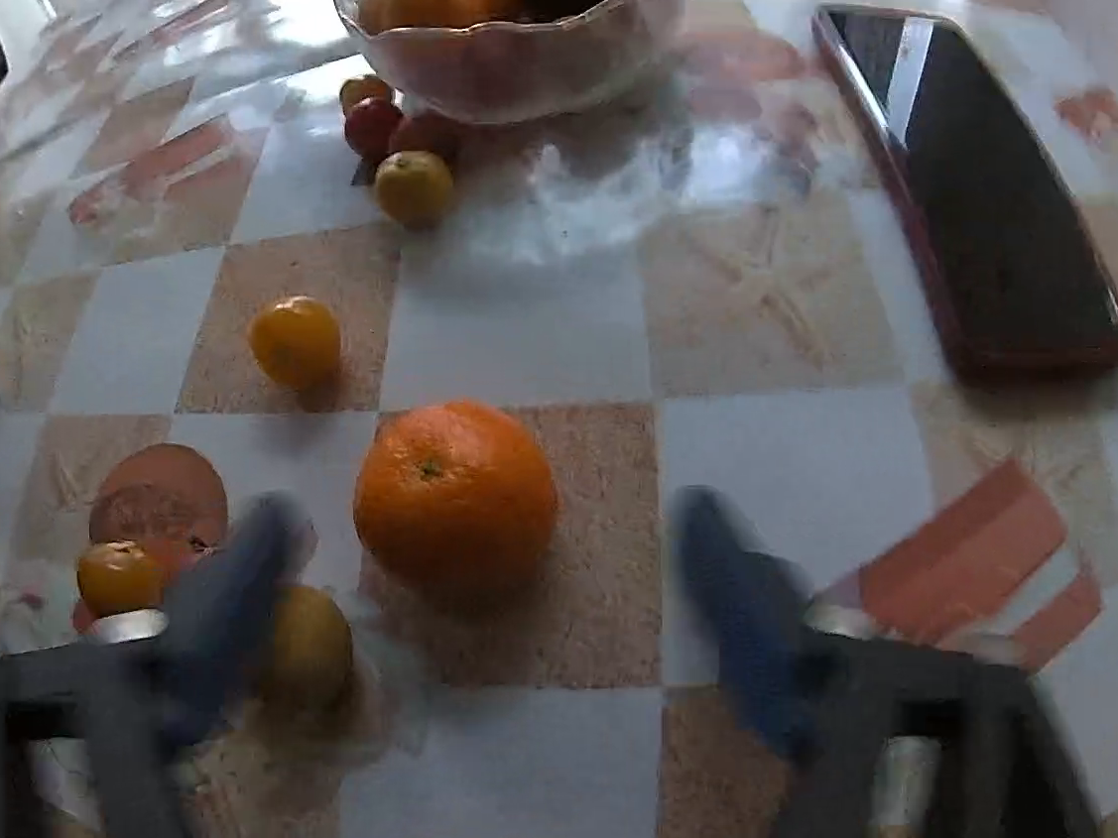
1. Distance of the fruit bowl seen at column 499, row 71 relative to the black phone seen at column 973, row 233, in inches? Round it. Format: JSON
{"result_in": 6}
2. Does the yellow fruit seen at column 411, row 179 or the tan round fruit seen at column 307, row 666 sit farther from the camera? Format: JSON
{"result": "yellow fruit"}
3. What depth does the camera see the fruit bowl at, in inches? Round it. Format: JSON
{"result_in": 7}
